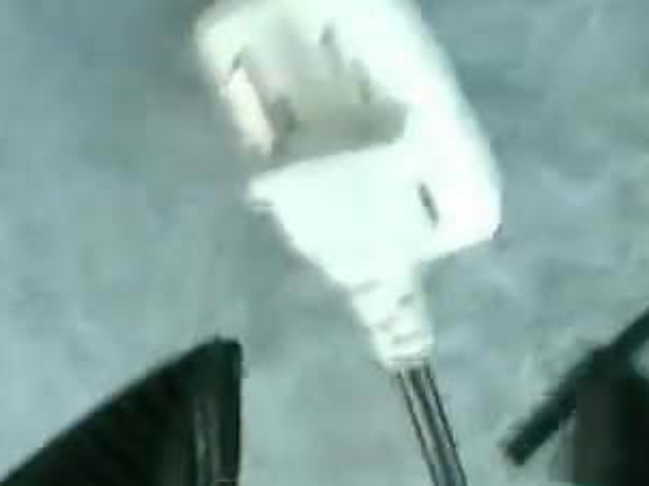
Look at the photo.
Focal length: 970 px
The Euclidean distance from the spot at pixel (x=314, y=218) to the white blocky plug located at (x=349, y=119) measures 1.6 centimetres.
From the viewpoint of this photo, the spot at pixel (x=147, y=59) is 15.8 centimetres away.
The vector from the spot at pixel (x=387, y=426) to the spot at pixel (x=213, y=469) has a length of 8.1 centimetres.
The z-distance from the camera to the white blocky plug located at (x=349, y=119) is 14.1 centimetres.
Looking through the camera, the spot at pixel (x=387, y=426) is about 19.4 centimetres away.
The straight-line distance between the spot at pixel (x=587, y=254) and the spot at pixel (x=147, y=59) is 8.1 centimetres.
